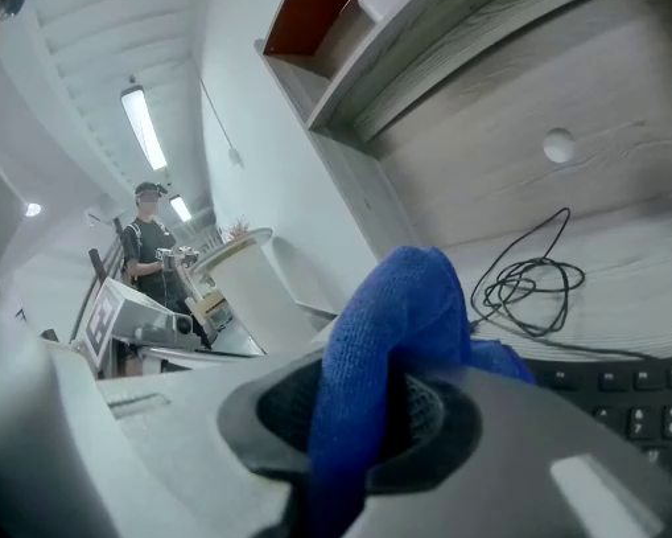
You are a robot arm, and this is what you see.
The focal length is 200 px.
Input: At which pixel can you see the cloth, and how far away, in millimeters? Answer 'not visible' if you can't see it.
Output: (387, 345), 82mm
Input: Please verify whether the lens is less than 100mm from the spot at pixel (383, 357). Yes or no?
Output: yes
